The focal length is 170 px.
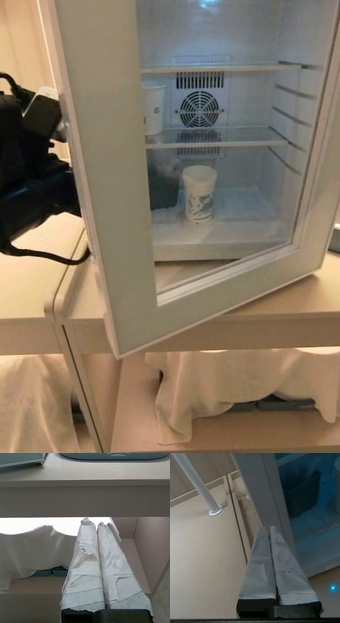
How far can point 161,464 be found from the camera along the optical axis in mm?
436

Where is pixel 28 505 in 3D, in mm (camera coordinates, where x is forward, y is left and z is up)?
(406, 138, 80)

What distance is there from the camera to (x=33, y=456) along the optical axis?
398mm

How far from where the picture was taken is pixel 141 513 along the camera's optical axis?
0.434 metres

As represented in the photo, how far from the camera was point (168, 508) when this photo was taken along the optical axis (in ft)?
1.401

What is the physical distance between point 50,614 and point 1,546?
416mm

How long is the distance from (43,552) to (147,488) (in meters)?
0.438

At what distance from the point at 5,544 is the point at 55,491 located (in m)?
0.366

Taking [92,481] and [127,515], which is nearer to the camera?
[92,481]

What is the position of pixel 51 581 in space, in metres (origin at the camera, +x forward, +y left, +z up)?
(0.731, 0.146, -0.193)

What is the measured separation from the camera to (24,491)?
380mm

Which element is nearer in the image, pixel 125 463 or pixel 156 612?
pixel 125 463

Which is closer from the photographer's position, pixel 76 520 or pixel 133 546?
pixel 76 520

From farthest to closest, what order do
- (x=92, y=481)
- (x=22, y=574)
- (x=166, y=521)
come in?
(x=22, y=574)
(x=166, y=521)
(x=92, y=481)

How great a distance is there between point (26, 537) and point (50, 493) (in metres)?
0.289

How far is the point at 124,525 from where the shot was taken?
2.964 feet

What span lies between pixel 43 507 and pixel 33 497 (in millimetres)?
31

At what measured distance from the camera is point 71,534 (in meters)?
0.597

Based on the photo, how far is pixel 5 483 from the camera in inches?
14.40

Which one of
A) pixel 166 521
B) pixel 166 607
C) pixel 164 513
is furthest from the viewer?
pixel 166 607

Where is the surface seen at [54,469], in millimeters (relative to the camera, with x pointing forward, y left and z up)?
(405, 73, 165)

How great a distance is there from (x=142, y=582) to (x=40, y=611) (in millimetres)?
501

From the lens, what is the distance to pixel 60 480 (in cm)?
36.3
